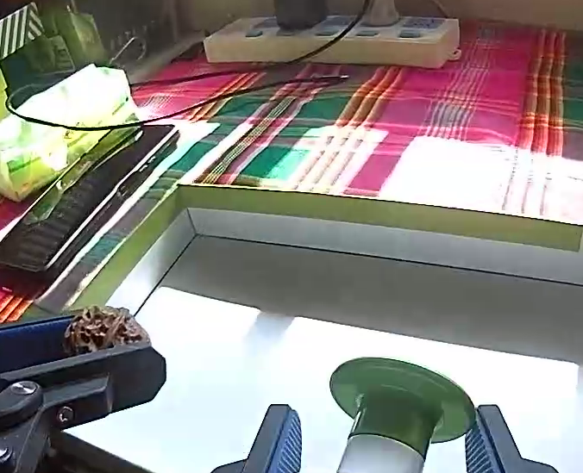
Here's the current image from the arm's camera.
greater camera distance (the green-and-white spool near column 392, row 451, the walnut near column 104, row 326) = walnut
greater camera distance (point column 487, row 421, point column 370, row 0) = point column 370, row 0
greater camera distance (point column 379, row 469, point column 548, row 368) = point column 548, row 368
